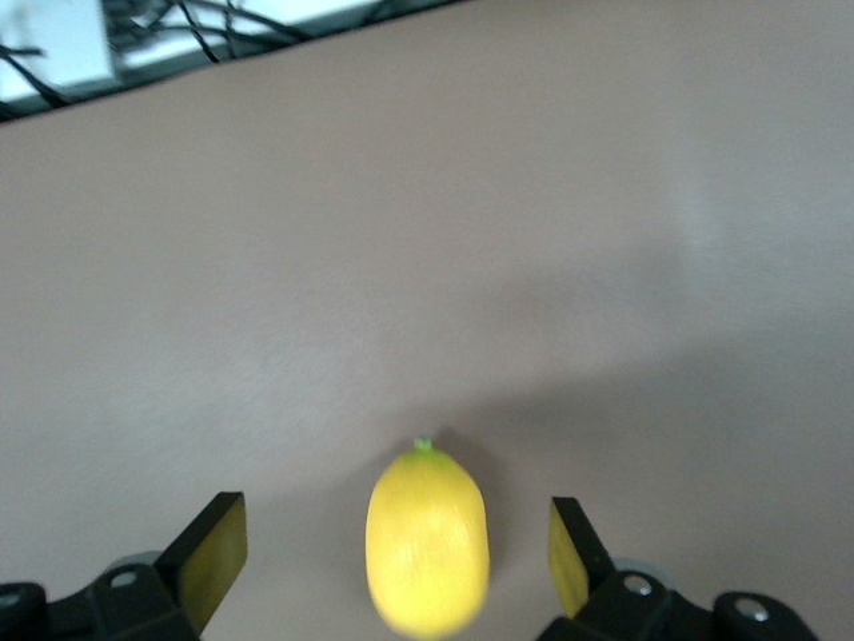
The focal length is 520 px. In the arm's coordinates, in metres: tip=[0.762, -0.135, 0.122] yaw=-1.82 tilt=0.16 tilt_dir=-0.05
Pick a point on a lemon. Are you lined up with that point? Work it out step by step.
Lemon: pixel (424, 530)
Spot straight below the gripper: (416, 466)
Error right in the picture ≈ 0.004 m
Error up in the picture ≈ -0.026 m
Picture right, in the arm's axes = (cos(yaw), sin(yaw)) = (cos(-1.82), sin(-1.82)) = (-0.247, -0.969)
Picture up, in the arm's axes = (-sin(yaw), cos(yaw)) = (0.969, -0.247)
Move = error right × picture right + error up × picture up = 0.004 × (-0.247, -0.969) + (-0.026) × (0.969, -0.247) = (-0.026, 0.003) m
Target = tip + move = (0.762, -0.135) + (-0.026, 0.003) = (0.736, -0.132) m
Distance to move = √((-0.026)² + 0.003²) = 0.026 m
Lined up (within 0.02 m)? 0.026 ≥ 0.02, so no
